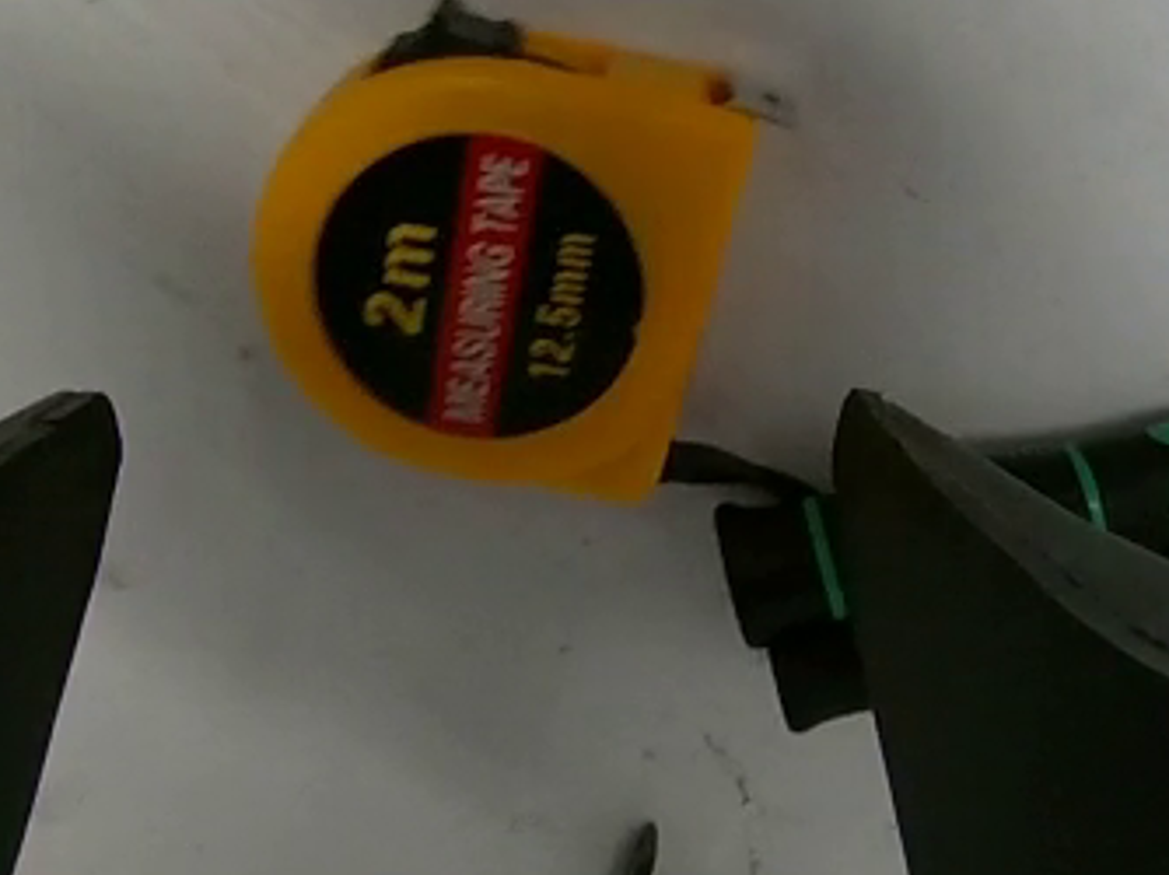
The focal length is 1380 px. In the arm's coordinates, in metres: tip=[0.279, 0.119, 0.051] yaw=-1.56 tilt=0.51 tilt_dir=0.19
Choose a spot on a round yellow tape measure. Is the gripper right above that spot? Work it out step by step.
Round yellow tape measure: pixel (502, 267)
Going straight down, the gripper lands at: (493, 354)
Gap right in the picture ≈ 0.001 m
Gap up in the picture ≈ 0.011 m
Picture right, in the arm's axes = (cos(yaw), sin(yaw)) = (cos(-1.56), sin(-1.56)) = (0.011, -1.000)
Picture up, in the arm's axes = (-sin(yaw), cos(yaw)) = (1.000, 0.011)
Move = gap right × picture right + gap up × picture up = 0.001 × (0.011, -1.000) + 0.011 × (1.000, 0.011) = (0.011, -0.001) m
New position = tip + move = (0.279, 0.119) + (0.011, -0.001) = (0.290, 0.118) m
Length of the move = √(0.011² + (-0.001)²) = 0.011 m
Lined up (within 0.02 m)? 0.011 < 0.02, so yes
